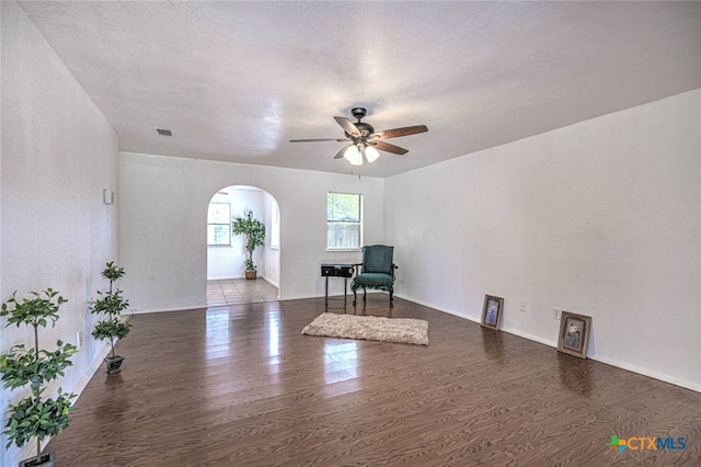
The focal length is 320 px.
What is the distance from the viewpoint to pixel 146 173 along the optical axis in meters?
5.06

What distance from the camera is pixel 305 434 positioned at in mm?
2045

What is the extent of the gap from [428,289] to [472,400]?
3.23 metres

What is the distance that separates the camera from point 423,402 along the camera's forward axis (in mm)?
2434

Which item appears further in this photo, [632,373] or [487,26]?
[632,373]

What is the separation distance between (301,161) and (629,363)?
4.84 m

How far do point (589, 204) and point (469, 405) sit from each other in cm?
245

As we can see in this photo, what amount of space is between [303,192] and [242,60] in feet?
13.1

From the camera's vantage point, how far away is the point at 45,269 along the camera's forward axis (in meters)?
2.02

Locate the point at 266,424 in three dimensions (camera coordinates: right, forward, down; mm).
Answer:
(-555, 2139, 1266)

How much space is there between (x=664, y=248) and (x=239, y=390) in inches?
150

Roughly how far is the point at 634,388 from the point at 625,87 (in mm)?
2467

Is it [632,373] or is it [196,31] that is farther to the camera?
[632,373]

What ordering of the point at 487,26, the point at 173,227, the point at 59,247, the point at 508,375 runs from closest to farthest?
the point at 487,26 < the point at 59,247 < the point at 508,375 < the point at 173,227

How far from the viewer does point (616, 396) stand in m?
2.56

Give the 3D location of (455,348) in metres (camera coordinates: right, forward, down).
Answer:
(1.17, 3.62, 1.28)

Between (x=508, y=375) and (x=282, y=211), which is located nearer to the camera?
(x=508, y=375)

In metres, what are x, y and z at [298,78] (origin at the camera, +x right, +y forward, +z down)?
(-0.40, 2.47, -1.19)

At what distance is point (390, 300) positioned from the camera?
227 inches

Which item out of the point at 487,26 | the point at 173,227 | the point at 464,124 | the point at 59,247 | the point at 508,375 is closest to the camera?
the point at 487,26

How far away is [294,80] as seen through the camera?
8.25ft

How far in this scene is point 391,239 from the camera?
266 inches

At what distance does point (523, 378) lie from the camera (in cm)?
286
